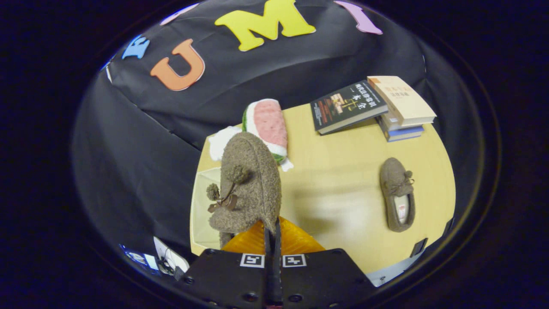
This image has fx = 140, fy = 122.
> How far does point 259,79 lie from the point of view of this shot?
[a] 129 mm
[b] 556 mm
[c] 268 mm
b
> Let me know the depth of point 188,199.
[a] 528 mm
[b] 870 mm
b
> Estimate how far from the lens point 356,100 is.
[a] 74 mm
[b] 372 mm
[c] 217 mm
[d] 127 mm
b
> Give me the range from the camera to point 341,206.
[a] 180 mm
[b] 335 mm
b
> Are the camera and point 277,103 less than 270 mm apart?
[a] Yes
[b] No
b
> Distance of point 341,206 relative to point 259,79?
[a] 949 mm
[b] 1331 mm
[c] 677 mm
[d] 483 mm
c
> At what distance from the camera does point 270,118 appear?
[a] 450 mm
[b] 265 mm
a
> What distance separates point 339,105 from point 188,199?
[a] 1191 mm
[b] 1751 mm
a
